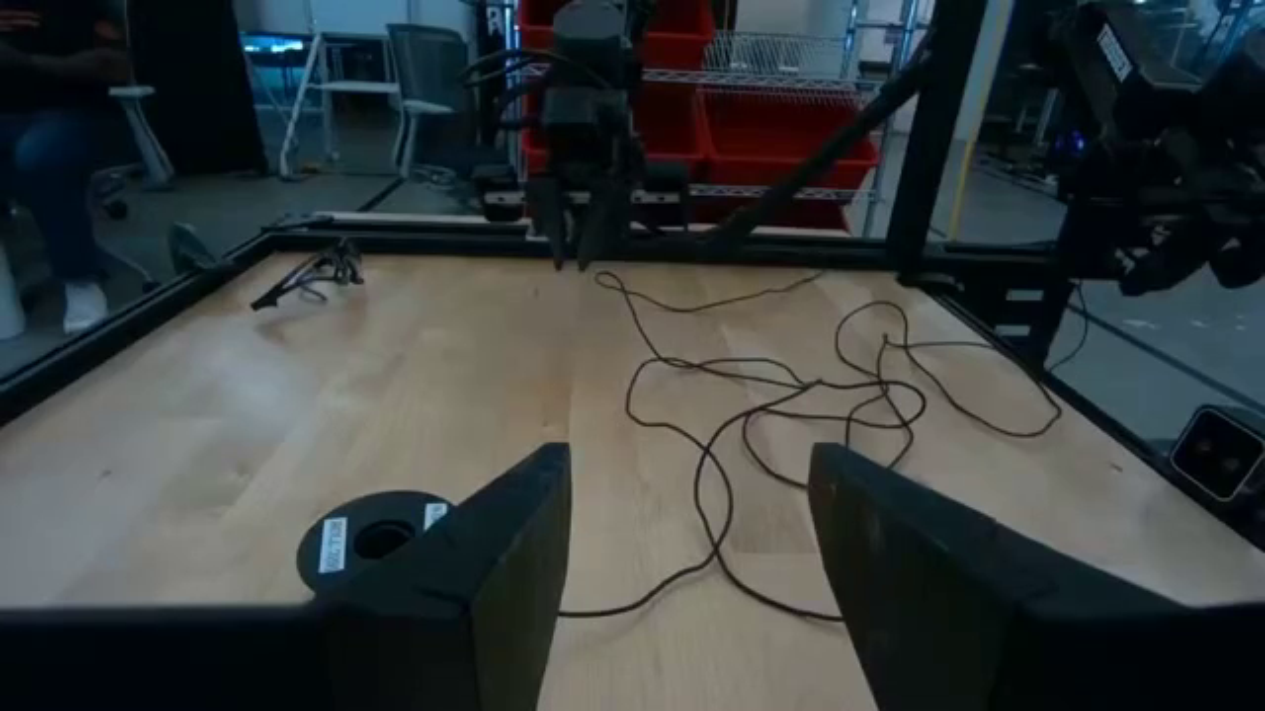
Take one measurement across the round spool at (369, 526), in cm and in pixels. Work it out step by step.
Real size ≈ 6.1 cm
Opposite edges: (299, 569), (424, 494)
Apparent size = √((424 − 299)² + (569 − 494)²) = 146 px
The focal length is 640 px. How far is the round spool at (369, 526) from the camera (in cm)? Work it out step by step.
Depth = focal length × real size ÷ apparent size = 640 × 6.1 ÷ 146 = 26.7 cm
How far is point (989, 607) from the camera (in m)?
0.06
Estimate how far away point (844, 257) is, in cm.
75.9
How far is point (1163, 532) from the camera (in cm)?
36.1
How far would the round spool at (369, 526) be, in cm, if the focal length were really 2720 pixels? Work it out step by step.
Depth = focal length × real size ÷ apparent size = 2720 × 6.1 ÷ 146 = 113.6 cm
